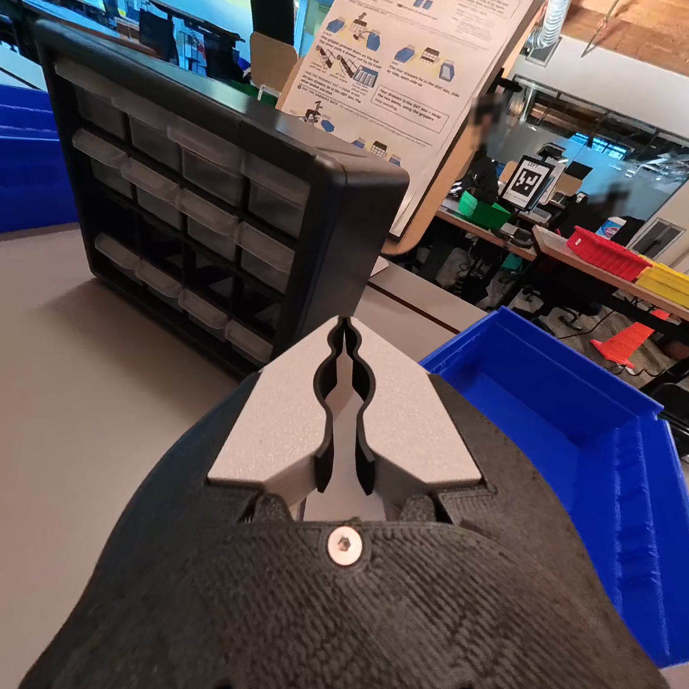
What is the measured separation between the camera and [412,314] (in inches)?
20.98

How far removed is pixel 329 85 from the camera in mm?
483

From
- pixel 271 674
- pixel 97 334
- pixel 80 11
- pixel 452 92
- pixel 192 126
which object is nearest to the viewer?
pixel 271 674

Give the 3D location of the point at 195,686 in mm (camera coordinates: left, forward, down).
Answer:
(19, 36, 43)

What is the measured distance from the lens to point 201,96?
0.18m

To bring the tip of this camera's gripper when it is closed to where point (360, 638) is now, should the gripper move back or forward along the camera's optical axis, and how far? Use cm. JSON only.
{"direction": "back", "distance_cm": 11.2}

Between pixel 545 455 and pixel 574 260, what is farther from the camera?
pixel 574 260

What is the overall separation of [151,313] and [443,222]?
5.615 ft

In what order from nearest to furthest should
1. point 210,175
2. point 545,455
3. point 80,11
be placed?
point 210,175
point 545,455
point 80,11

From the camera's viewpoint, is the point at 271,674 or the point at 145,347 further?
the point at 145,347

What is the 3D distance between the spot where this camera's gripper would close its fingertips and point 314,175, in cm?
8.4

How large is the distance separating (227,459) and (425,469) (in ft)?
0.15

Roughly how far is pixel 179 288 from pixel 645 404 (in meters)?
0.54

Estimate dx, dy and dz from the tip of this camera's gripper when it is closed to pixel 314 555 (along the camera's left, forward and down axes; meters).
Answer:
(0.005, -0.104, 0.050)

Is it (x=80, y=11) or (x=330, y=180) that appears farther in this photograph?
(x=80, y=11)

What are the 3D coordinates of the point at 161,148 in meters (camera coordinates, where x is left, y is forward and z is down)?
(0.139, 0.220, -0.149)

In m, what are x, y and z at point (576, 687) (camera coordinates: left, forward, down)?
(-0.029, 0.037, 0.044)

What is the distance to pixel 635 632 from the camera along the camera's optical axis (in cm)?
17.3

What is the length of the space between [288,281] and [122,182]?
194 millimetres

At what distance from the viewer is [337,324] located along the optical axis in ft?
0.40

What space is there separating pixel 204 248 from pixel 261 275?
62 millimetres

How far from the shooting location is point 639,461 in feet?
0.95

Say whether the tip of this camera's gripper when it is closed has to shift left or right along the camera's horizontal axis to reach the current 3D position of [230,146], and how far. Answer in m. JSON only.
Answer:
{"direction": "left", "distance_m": 0.072}

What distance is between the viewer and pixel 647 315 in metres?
1.45

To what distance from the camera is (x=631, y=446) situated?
318 mm

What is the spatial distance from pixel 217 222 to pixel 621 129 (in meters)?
7.62

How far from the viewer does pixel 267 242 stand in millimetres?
210
